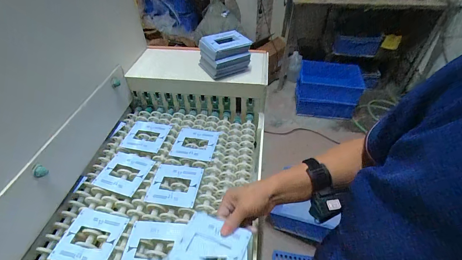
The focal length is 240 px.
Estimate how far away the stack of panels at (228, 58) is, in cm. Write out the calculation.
Endpoints: (198, 43), (252, 43)
Actual size: about 15.9 cm
Apparent size = 252 - 198 = 54 px
Depth = focal length * actual size / apparent size = 240 * 15.9 / 54 = 70.7 cm
